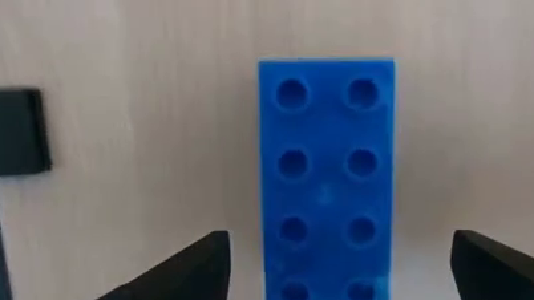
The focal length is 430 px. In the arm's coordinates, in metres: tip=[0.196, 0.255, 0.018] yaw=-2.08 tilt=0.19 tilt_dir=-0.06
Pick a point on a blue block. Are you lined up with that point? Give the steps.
Blue block: pixel (326, 185)
Going straight down, the gripper lands at: (341, 245)
Offset right in the picture ~ -0.004 m
Offset up in the picture ~ 0.015 m
Picture right, in the arm's axes = (cos(yaw), sin(yaw)) = (cos(-2.08), sin(-2.08)) = (-0.487, -0.873)
Picture up, in the arm's axes = (-sin(yaw), cos(yaw)) = (0.873, -0.487)
Move = offset right * picture right + offset up * picture up = -0.004 * (-0.487, -0.873) + 0.015 * (0.873, -0.487) = (0.015, -0.004) m
New position = tip + move = (0.196, 0.255) + (0.015, -0.004) = (0.211, 0.251) m
Distance to move = sqrt(0.015**2 + (-0.004)**2) = 0.016 m
Lined up (within 0.02 m)? 0.016 < 0.02, so yes
